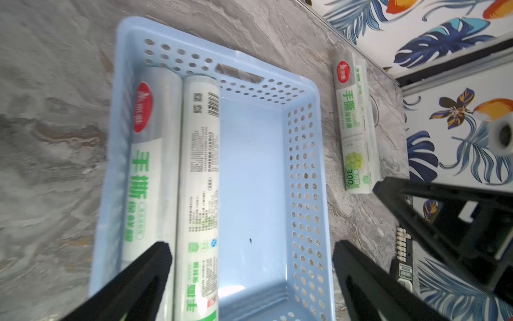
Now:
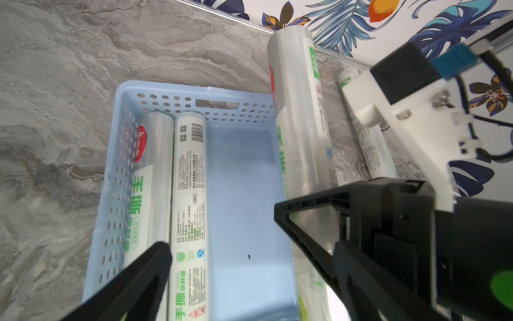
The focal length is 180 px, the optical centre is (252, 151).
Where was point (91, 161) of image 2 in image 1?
[64, 119]
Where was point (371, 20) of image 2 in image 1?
[387, 10]
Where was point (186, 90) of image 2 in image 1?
[210, 48]
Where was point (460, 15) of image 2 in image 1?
[458, 29]
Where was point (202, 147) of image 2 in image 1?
[218, 124]
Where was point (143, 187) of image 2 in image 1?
[150, 166]
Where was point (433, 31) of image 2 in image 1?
[431, 38]
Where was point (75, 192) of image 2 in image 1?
[42, 160]
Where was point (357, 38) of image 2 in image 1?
[367, 26]
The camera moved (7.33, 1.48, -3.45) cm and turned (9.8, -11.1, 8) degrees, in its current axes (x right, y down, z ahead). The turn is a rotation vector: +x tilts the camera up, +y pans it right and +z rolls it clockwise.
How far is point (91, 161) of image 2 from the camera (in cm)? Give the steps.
In image 1: (64, 119)
Lens distortion: small
Without the rotation = (64, 119) rotated by (-9.8, 11.1, -8) degrees = (126, 173)
Shift in x = 126 - 91 = 35 px
Pixels from centre = 126 - 252 = -126 px
Depth = (focal length * move right - pixels from centre * move ahead) / shift = (180 * 7.33 - (-126) * (-3.45)) / 35 = (1319.4 - 434.7) / 35 = 884.7 / 35 = 25.3 cm
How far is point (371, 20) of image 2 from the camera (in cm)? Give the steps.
In image 1: (387, 10)
Lens distortion: small, but non-square pixels can throw off triangulation
Depth: about 48.2 cm
